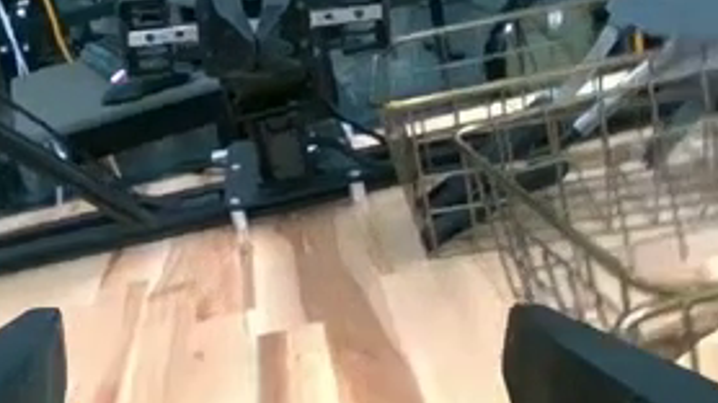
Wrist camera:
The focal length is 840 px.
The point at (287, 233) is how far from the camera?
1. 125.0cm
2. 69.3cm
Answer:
2
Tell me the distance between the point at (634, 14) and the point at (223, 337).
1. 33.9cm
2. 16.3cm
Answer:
1
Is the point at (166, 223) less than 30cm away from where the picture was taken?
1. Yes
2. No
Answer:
2
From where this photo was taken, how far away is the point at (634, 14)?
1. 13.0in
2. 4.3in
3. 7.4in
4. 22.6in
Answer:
4
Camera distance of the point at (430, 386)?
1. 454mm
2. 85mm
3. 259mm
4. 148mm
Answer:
1
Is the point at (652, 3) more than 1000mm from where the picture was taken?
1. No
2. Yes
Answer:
1
